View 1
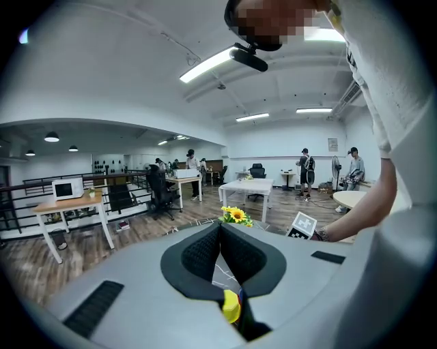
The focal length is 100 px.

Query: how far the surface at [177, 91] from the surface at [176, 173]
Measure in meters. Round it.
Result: 2.7 meters.
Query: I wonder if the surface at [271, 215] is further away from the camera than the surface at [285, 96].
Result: Nope.
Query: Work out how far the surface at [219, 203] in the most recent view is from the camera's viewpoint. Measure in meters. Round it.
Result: 3.0 meters.
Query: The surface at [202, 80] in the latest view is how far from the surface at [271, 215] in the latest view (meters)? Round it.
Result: 4.2 meters.
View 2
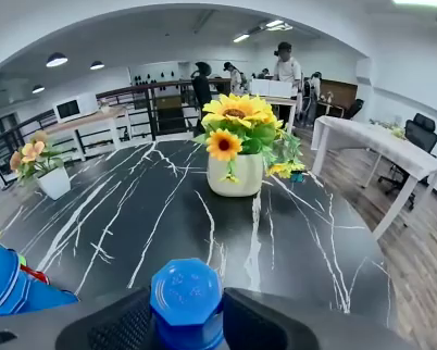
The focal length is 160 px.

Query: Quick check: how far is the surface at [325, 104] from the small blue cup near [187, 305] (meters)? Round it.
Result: 5.7 meters.
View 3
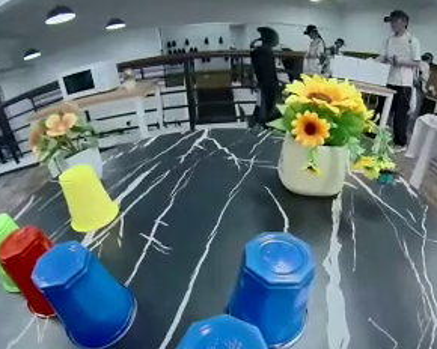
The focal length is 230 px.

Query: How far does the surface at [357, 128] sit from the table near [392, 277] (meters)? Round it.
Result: 0.2 meters.
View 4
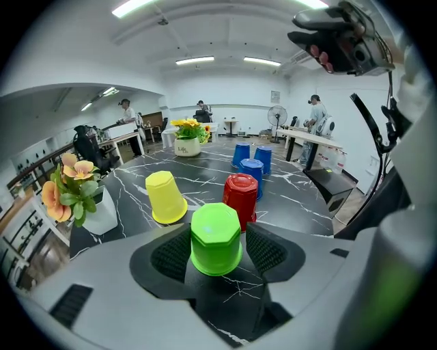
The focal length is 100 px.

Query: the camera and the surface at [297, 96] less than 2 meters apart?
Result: Nope.
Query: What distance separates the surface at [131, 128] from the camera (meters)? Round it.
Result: 2.0 meters.
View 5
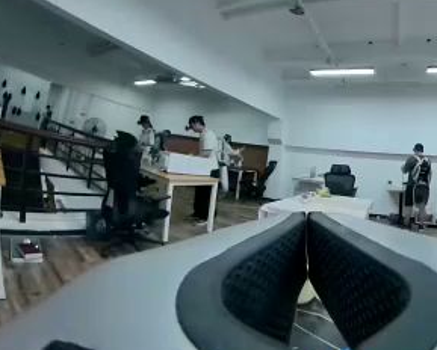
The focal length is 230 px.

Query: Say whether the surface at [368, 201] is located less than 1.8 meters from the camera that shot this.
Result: Nope.
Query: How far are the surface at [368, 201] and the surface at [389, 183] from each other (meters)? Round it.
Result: 2.7 meters.
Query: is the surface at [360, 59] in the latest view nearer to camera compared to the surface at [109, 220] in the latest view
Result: Nope.
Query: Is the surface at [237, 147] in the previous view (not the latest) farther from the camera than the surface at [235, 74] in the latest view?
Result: Nope.
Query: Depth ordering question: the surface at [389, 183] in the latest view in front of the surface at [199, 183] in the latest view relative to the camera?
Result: Nope.
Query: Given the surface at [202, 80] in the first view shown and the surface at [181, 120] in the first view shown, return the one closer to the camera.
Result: The surface at [202, 80] in the first view shown.
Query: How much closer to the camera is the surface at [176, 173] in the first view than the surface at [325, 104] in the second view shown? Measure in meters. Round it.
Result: 1.5 meters.
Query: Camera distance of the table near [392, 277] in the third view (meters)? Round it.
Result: 0.2 meters.
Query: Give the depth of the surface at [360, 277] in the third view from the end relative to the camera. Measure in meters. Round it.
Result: 0.2 meters.
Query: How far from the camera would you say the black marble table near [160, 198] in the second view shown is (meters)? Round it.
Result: 0.3 meters.
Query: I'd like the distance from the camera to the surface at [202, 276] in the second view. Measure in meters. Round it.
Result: 0.1 meters.
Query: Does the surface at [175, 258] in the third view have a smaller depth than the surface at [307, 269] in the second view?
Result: Nope.
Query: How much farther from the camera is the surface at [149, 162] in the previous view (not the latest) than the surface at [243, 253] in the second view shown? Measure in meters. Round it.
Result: 0.2 meters.
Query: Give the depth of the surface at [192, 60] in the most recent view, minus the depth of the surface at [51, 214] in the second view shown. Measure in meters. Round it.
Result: 3.1 meters.
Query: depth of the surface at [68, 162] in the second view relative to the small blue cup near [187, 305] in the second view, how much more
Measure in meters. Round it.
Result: 1.9 meters.
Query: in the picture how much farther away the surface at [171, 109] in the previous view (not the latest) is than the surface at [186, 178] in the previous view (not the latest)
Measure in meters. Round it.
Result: 4.0 meters.
